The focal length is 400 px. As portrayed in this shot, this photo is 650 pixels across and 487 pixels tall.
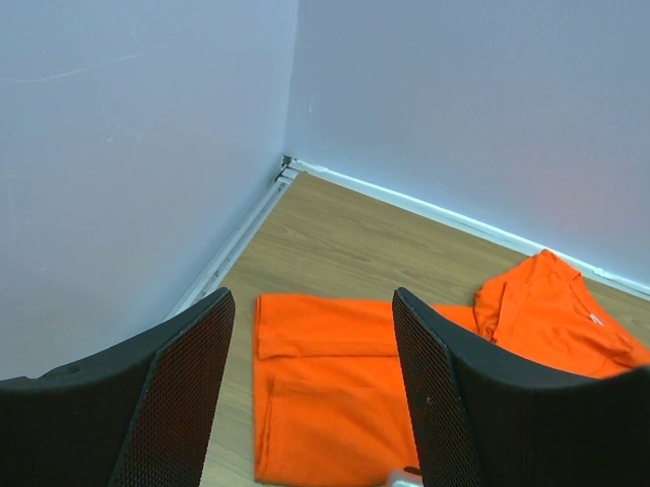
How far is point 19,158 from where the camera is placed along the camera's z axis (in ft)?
0.834

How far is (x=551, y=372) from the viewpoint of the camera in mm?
72

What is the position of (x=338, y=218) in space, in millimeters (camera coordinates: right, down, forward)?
(18, -51, 661)

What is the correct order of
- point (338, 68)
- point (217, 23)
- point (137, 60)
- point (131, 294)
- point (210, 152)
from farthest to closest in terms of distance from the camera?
point (338, 68), point (210, 152), point (131, 294), point (217, 23), point (137, 60)

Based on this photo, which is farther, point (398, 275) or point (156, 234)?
point (398, 275)

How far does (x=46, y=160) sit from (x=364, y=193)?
0.521 metres

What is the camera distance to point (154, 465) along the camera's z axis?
3.30 inches

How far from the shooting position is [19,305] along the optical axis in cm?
29.7

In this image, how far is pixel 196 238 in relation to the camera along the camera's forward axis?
0.534 m

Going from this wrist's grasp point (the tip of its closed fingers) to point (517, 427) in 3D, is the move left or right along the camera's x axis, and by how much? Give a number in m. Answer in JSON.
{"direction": "right", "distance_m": 0.032}

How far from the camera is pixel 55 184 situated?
0.941ft

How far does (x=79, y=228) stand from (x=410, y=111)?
19.70 inches

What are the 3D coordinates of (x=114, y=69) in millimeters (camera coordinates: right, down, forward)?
(-163, -137, 300)

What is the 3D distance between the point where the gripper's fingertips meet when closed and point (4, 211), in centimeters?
23.6

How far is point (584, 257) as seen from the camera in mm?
709

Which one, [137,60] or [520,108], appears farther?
[520,108]

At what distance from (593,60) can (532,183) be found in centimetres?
19.5

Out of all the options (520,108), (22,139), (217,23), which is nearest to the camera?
(22,139)

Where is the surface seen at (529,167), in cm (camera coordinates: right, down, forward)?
(32.4, -13.1, 63.3)

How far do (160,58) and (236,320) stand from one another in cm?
30.5

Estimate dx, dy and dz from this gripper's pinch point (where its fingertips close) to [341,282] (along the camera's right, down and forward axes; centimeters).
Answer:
(2.6, 3.2, 42.4)

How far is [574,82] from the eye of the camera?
53.3 centimetres

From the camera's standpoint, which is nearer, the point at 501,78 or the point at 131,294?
the point at 131,294

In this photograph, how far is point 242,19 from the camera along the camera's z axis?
0.443 m

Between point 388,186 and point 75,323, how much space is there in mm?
546

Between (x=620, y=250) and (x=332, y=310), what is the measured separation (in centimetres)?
52.4

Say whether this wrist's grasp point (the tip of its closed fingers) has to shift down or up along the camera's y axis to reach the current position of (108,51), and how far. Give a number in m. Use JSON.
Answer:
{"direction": "up", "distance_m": 0.161}
